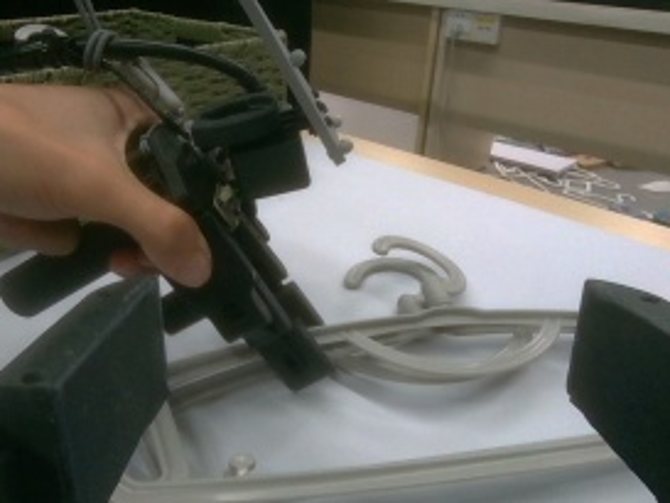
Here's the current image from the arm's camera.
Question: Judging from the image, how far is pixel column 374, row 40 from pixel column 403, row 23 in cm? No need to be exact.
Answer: Roughly 14 centimeters in a straight line.

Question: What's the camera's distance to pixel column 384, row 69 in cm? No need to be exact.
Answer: I'd say 199 centimeters.

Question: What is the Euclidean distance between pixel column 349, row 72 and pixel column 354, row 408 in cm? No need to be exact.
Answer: Best guess: 198 centimeters.

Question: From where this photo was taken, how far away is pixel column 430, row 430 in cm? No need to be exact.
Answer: I'd estimate 26 centimeters.

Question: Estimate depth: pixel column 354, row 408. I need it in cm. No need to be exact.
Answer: About 27 centimeters from the camera.

